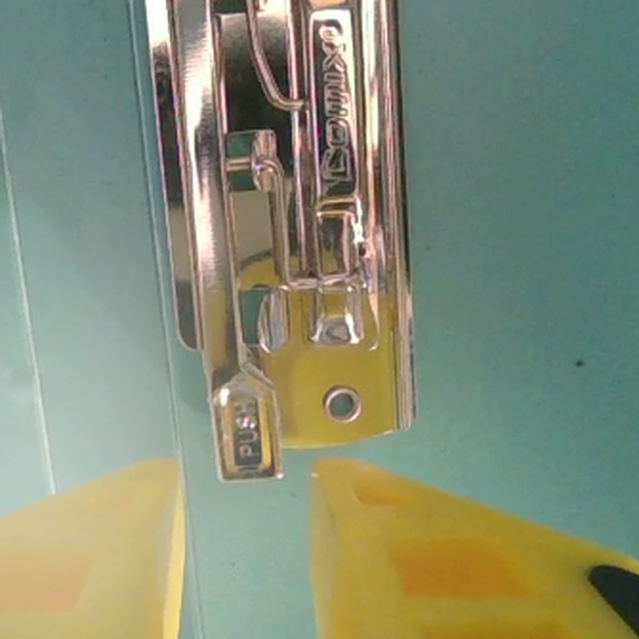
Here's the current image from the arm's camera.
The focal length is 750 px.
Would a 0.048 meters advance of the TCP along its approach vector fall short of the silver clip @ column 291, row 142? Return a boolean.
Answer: False
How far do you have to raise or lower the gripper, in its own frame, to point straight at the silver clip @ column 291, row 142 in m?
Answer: Looking through the wrist camera, the vertical separation between the gripper's forward line and the silver clip @ column 291, row 142 is 0.036 meters up.
